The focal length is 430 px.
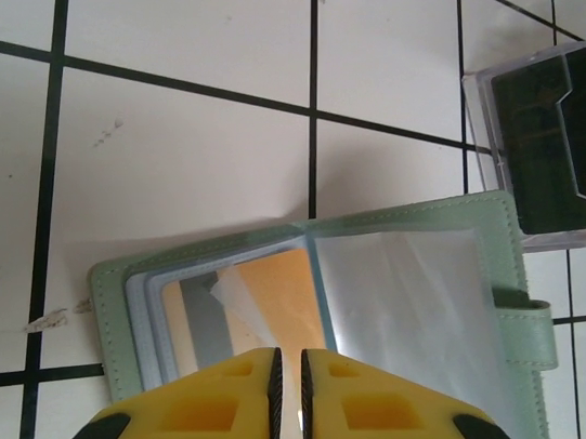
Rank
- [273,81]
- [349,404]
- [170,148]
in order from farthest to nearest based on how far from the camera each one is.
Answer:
[273,81], [170,148], [349,404]

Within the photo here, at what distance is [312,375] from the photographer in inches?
3.07

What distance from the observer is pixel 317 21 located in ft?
0.63

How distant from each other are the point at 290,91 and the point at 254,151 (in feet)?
0.11

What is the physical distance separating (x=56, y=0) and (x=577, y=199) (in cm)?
24.4

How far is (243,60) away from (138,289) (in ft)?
0.32

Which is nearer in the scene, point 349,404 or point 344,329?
point 349,404

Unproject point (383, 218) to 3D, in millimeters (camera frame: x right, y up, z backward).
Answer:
(32, 0, -152)

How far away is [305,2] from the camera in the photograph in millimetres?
189

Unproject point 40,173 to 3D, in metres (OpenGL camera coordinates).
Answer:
(-0.079, 0.014, -0.132)

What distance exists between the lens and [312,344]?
15.9cm

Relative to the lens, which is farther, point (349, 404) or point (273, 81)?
point (273, 81)

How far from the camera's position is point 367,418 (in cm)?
7.3

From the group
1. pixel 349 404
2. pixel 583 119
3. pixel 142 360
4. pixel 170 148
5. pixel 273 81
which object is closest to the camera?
pixel 349 404

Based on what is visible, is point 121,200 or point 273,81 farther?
point 273,81

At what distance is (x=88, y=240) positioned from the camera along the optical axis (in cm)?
13.7

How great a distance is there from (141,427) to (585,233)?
23.1cm

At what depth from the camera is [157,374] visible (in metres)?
0.14

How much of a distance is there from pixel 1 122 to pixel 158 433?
0.373 feet

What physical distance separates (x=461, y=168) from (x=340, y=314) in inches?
4.70

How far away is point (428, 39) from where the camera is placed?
0.749 feet

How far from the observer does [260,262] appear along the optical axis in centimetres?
15.1

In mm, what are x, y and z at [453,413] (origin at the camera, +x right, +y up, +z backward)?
(24, -29, -65)
